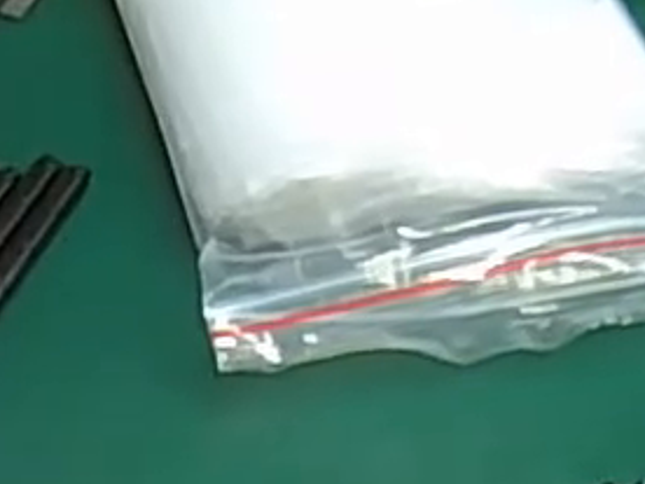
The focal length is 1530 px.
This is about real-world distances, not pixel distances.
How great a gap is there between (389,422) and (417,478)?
0.017 metres

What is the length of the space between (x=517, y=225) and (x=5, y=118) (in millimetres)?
146

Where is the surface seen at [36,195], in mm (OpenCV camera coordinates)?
(-74, -12, 402)

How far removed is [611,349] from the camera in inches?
14.83

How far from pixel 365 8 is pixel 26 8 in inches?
4.15

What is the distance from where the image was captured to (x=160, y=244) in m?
0.398

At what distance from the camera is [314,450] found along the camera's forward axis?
35.8 cm

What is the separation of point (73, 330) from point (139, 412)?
29mm

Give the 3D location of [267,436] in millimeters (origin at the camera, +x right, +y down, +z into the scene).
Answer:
(-13, 46, 360)

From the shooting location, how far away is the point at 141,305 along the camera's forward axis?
0.385 metres

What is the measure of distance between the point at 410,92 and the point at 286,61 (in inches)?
1.37

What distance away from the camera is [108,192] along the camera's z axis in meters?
0.410

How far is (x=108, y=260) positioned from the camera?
393 mm

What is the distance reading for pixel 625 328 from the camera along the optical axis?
0.380 meters

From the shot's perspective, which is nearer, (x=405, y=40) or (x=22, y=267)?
(x=22, y=267)

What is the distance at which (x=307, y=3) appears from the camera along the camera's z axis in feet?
1.424

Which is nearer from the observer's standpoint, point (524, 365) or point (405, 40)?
point (524, 365)

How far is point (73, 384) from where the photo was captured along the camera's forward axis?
0.367 metres

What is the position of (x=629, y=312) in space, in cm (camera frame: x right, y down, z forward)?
(7.7, 1.8, 38.3)
